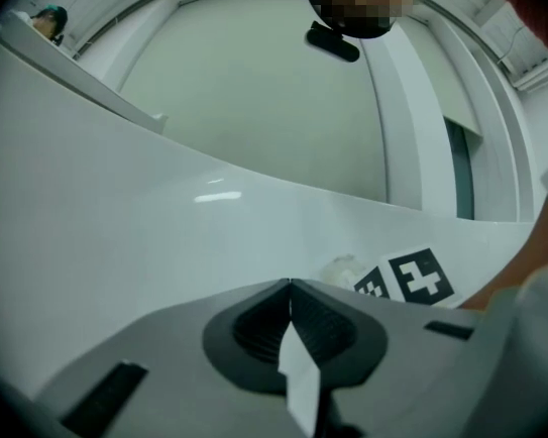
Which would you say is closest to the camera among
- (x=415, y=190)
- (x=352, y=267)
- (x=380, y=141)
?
(x=352, y=267)

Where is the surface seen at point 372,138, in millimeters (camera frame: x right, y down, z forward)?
(371, -304, 456)

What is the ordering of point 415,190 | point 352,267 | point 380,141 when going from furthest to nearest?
point 380,141 → point 415,190 → point 352,267

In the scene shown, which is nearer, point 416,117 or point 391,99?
point 416,117

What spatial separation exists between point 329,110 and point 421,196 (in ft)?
1.444

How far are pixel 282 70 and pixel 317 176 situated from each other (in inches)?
19.35

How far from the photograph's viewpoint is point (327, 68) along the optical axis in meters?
0.451

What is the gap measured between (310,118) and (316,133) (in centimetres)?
6.6

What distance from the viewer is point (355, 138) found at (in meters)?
0.462

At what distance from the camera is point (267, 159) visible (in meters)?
0.493

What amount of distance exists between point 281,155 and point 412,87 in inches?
22.02

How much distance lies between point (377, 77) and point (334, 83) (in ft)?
0.690

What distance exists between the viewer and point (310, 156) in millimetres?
481

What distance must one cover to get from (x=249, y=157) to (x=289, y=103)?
26.1cm

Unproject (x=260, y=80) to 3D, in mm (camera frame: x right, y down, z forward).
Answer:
(-69, -555, 474)

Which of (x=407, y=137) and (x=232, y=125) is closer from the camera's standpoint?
(x=407, y=137)

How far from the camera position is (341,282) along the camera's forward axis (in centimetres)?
25.6

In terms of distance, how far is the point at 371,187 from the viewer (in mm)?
469

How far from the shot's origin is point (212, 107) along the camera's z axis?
0.492 meters

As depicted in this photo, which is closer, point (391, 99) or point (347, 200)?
point (347, 200)

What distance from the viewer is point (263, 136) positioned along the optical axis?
48.8 centimetres

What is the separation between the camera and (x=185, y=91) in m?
0.495

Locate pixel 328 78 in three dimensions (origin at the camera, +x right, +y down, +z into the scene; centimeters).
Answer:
(21.3, -58.8, 45.5)
